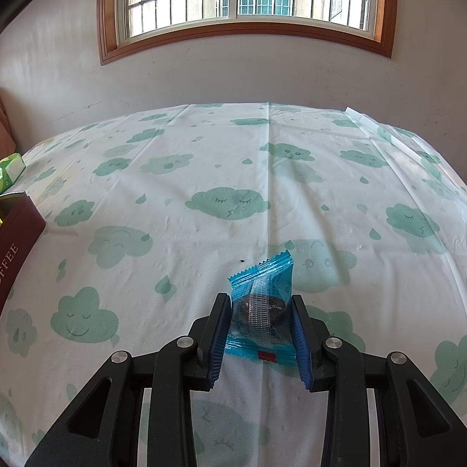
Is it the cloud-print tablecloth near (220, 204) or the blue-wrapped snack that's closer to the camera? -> blue-wrapped snack
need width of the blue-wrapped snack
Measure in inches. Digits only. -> 1.1
